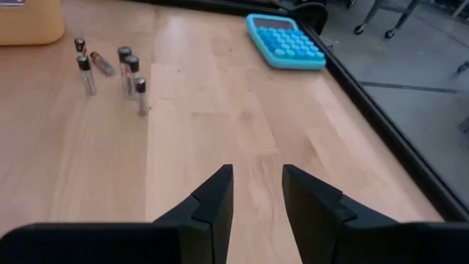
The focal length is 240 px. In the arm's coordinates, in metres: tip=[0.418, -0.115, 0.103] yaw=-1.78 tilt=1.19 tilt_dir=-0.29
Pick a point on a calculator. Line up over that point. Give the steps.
Calculator: at (289, 50)
Where the gripper would land: (221, 257)
Error right in the image ≈ 0.090 m
Error up in the image ≈ 0.303 m
Image right, in the arm's axes = (cos(yaw), sin(yaw)) = (cos(-1.78), sin(-1.78)) = (-0.208, -0.978)
Image up, in the arm's axes = (-sin(yaw), cos(yaw)) = (0.978, -0.208)
Move = error right × image right + error up × image up = 0.090 × (-0.208, -0.978) + 0.303 × (0.978, -0.208) = (0.278, -0.151) m
New position = tip + move = (0.418, -0.115) + (0.278, -0.151) = (0.696, -0.266) m
Length of the move = √(0.278² + (-0.151)²) = 0.316 m
Lined up before moving (within 0.02 m)? 0.316 ≥ 0.02, so no
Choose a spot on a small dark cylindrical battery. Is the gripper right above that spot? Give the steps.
Small dark cylindrical battery: at (82, 59)
Where the gripper would land: (221, 257)
Error right in the image ≈ -0.158 m
Error up in the image ≈ 0.156 m
Image right, in the arm's axes = (cos(yaw), sin(yaw)) = (cos(-1.78), sin(-1.78)) = (-0.208, -0.978)
Image up, in the arm's axes = (-sin(yaw), cos(yaw)) = (0.978, -0.208)
Move = error right × image right + error up × image up = -0.158 × (-0.208, -0.978) + 0.156 × (0.978, -0.208) = (0.185, 0.122) m
New position = tip + move = (0.418, -0.115) + (0.185, 0.122) = (0.603, 0.007) m
Length of the move = √(0.185² + 0.122²) = 0.222 m
Lined up (within 0.02 m)? 0.222 ≥ 0.02, so no
